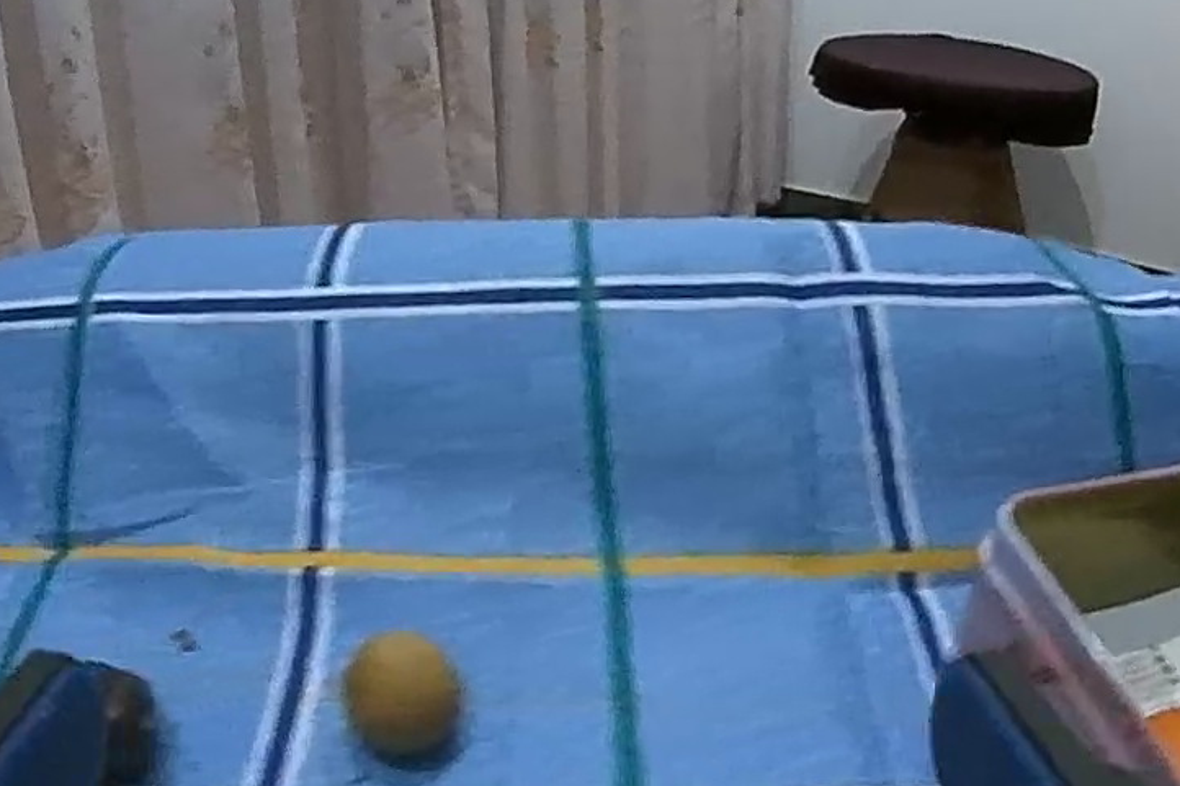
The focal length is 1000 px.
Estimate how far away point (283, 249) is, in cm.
31.0
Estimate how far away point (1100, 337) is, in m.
0.259
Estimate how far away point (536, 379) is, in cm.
27.6
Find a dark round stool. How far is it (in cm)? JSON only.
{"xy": [965, 95], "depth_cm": 169.3}
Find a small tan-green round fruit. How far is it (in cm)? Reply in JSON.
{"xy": [401, 692], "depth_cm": 20.1}
